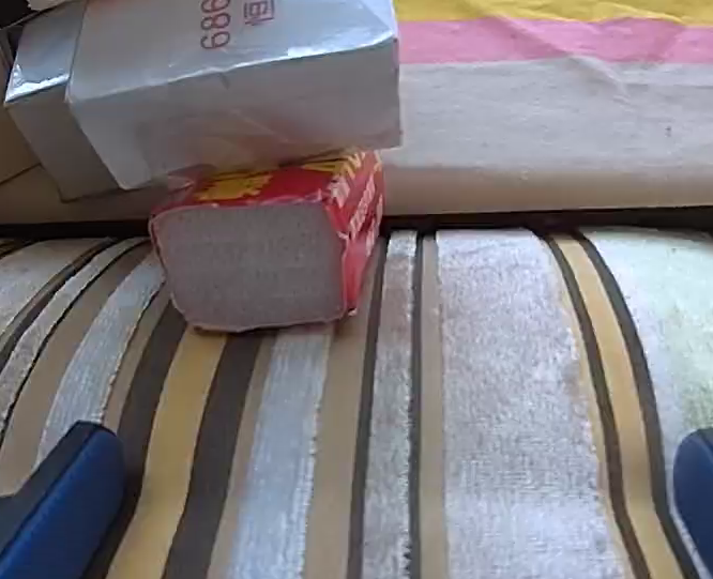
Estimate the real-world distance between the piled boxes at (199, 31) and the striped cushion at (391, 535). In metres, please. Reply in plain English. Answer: Somewhere around 0.092 metres.
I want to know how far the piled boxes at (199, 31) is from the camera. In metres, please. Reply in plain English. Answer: Estimated at 0.112 metres.
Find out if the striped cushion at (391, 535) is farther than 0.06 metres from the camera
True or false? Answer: true
